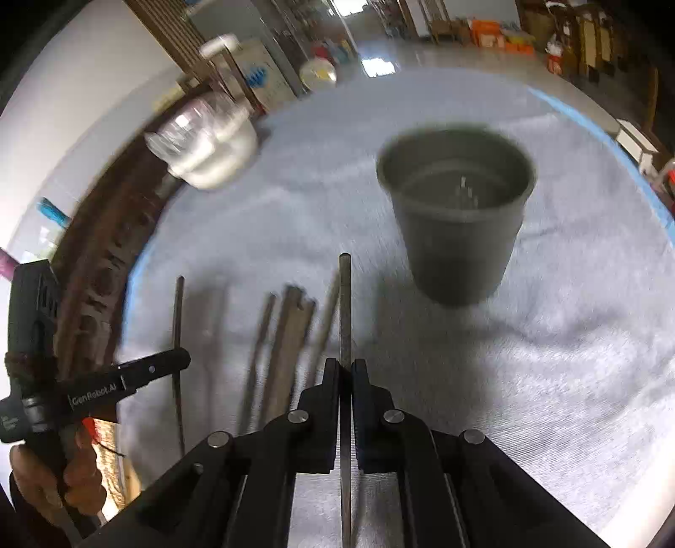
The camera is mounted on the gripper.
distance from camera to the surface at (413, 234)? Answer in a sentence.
The surface at (413, 234) has a depth from the camera of 116 mm.
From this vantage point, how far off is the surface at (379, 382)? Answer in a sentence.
From the viewpoint of this photo, the surface at (379, 382) is 162 mm away.
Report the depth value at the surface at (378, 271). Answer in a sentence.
The z-distance from the camera to the surface at (378, 271) is 197 mm.
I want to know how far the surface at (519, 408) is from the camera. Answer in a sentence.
The range from the camera to the surface at (519, 408) is 119 mm.
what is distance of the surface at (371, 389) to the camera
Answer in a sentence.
From the lens, the surface at (371, 389) is about 96 mm away.
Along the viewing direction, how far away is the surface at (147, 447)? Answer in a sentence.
The surface at (147, 447) has a depth from the camera of 204 mm.
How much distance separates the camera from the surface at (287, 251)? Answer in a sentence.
The camera sees the surface at (287, 251) at a depth of 243 mm.
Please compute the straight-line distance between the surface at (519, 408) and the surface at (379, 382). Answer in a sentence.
The distance of the surface at (519, 408) from the surface at (379, 382) is about 94 mm.
